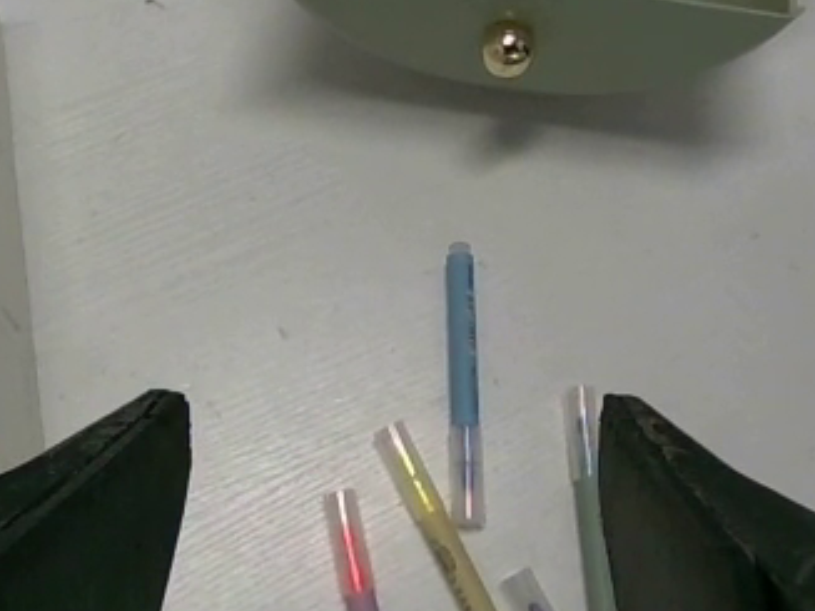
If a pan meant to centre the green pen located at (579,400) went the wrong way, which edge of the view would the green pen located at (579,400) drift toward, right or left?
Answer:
right
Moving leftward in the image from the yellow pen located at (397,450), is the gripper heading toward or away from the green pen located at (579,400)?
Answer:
away from
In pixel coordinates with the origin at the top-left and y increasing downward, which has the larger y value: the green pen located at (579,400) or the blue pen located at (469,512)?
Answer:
the blue pen
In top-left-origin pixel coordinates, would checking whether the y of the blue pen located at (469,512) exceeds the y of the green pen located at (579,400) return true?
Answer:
yes
